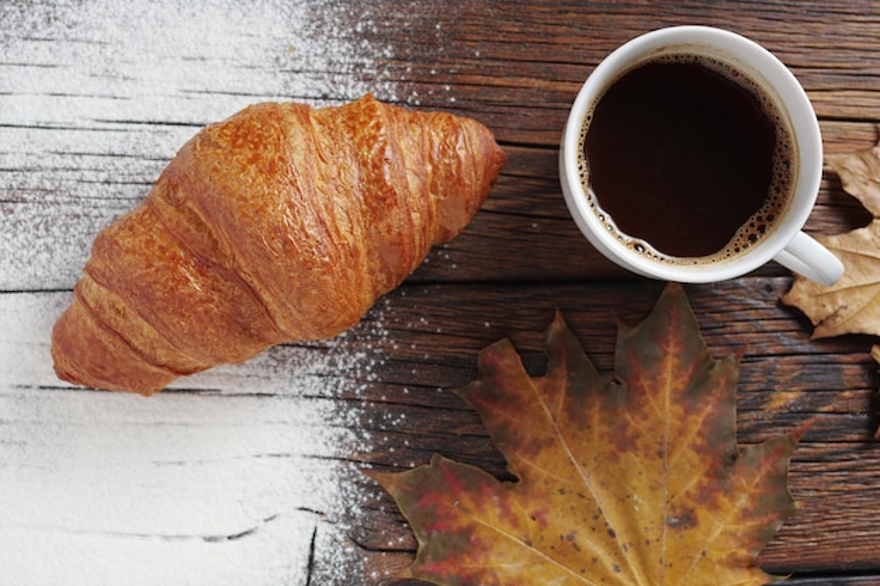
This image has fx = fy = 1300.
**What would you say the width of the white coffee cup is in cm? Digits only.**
8.0

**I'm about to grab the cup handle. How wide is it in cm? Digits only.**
1.1

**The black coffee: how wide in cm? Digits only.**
6.9

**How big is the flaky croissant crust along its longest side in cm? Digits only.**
14.7

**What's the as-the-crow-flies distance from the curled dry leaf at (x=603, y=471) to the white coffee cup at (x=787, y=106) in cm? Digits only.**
13.4

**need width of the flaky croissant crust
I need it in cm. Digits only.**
7.2

